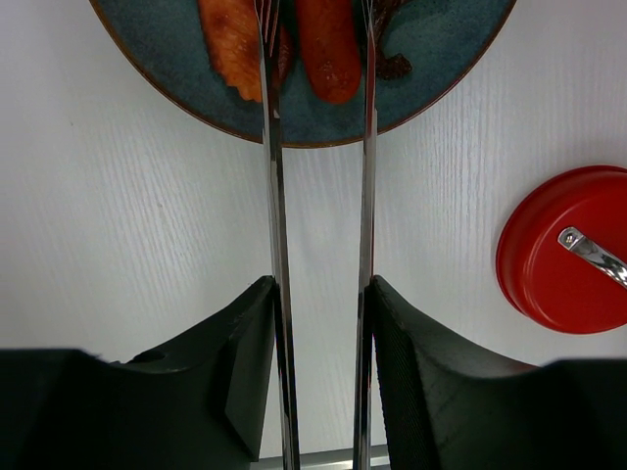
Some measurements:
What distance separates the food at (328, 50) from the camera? about 0.174 meters
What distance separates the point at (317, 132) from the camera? about 0.198 meters
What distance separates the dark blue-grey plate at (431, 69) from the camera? about 0.191 meters
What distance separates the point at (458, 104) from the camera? about 0.216 meters
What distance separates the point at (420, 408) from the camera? about 0.073 meters
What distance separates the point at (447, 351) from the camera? about 0.079 meters
